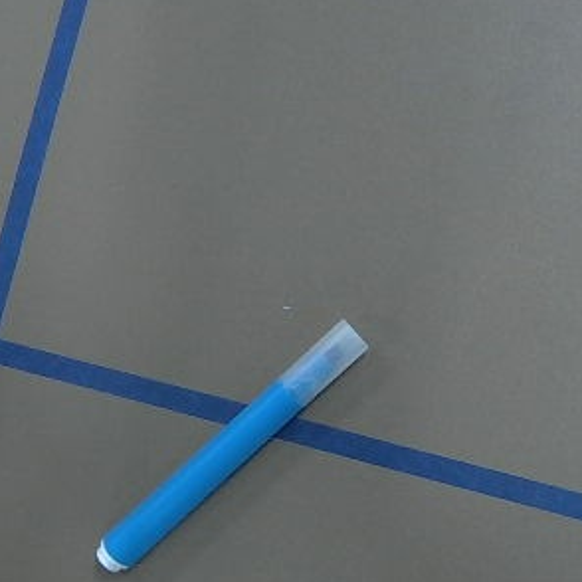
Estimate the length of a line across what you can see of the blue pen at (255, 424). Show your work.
Real size ≈ 13.1 cm
Edge pixels: (104, 565), (355, 332)
Apparent size = √((355 − 104)² + (565 − 332)²) = 342 px
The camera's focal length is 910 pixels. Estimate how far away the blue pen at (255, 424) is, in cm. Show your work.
Distance from the camera = focal length × real size ÷ apparent size = 910 × 13.1 ÷ 342 = 34.9 cm
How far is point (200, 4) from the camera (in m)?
0.38
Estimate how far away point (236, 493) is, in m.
0.36
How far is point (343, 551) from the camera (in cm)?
35.7
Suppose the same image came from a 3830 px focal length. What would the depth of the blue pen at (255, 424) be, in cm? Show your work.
Distance from the camera = focal length × real size ÷ apparent size = 3830 × 13.1 ÷ 342 = 146.7 cm
